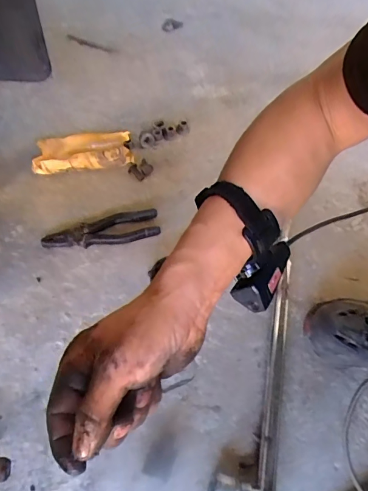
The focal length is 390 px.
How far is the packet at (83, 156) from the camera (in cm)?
75.1
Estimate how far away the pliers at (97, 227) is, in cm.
66.3
